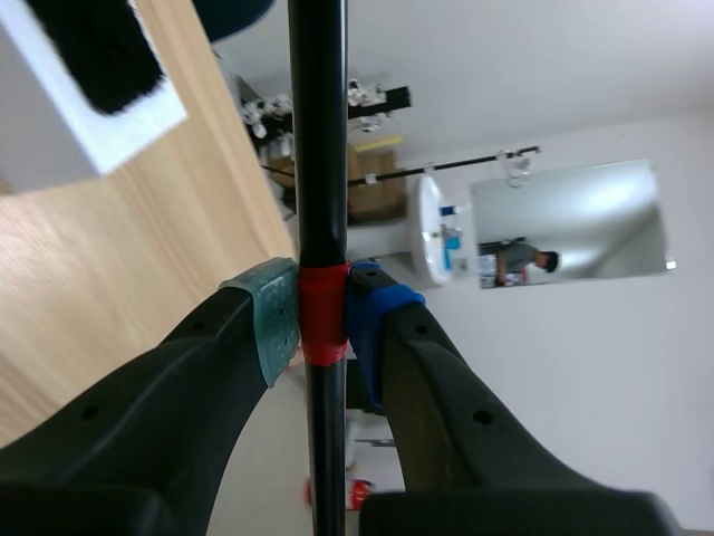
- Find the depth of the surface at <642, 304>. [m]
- ~2.35 meters
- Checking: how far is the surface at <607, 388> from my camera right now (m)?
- ~2.37 meters
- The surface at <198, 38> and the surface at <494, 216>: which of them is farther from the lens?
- the surface at <494, 216>
